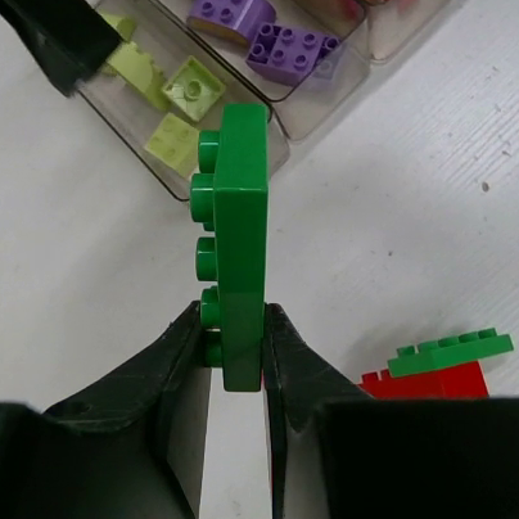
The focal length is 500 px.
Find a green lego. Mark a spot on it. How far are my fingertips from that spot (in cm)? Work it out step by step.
Where the fingertips would meet: at (234, 312), depth ≈ 14.9 cm
Green lego: at (474, 346), depth ≈ 25.6 cm
Forward = object depth - fingertip depth = 25.6 - 14.9 = 10.7 cm
Right of the fingertips ≈ 11.9 cm
Down from the fingertips ≈ 2.9 cm
Total distance = √(forward² + right² + down²) = √(10.7² + 11.9² + 2.9²) = 16.3 cm
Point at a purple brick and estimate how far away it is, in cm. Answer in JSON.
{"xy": [229, 12], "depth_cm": 35.3}
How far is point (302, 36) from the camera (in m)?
0.33
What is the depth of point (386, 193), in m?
0.33
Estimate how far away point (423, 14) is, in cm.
33.4
